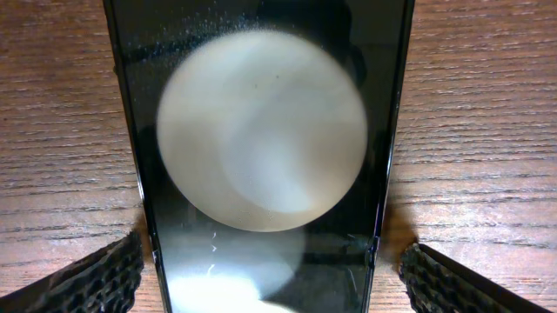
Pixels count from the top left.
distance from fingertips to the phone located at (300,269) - 1.0 centimeters
